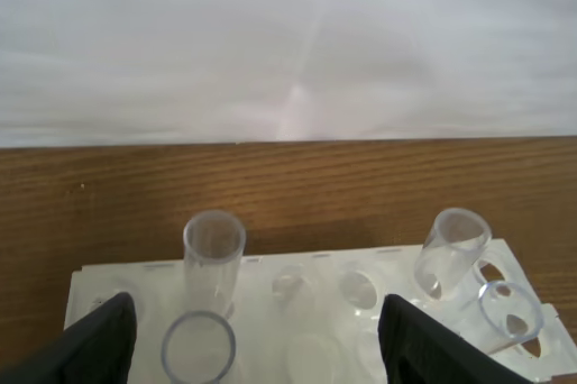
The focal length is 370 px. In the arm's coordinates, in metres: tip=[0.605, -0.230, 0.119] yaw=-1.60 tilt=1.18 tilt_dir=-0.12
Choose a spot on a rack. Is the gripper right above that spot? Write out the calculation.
Rack: pixel (262, 274)
Where the gripper would land: (240, 351)
Offset right in the picture ~ 0.005 m
Offset up in the picture ~ 0.027 m
Picture right, in the arm's axes = (cos(yaw), sin(yaw)) = (cos(-1.60), sin(-1.60)) = (-0.029, -1.000)
Picture up, in the arm's axes = (-sin(yaw), cos(yaw)) = (1.000, -0.029)
Move = offset right * picture right + offset up * picture up = 0.005 * (-0.029, -1.000) + 0.027 * (1.000, -0.029) = (0.027, -0.006) m
New position = tip + move = (0.605, -0.230) + (0.027, -0.006) = (0.632, -0.236) m
Length of the move = sqrt(0.027**2 + (-0.006)**2) = 0.028 m
Lined up (within 0.02 m)? 0.028 >= 0.02, so no
